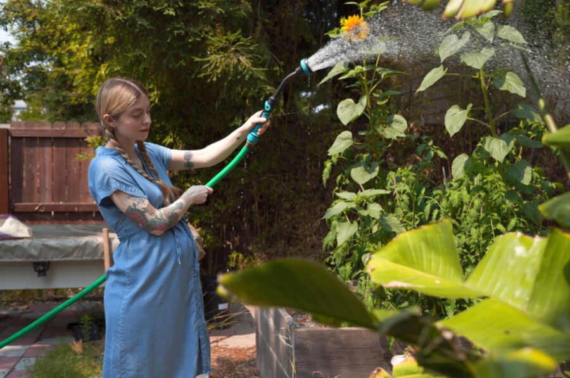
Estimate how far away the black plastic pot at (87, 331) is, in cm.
433.6
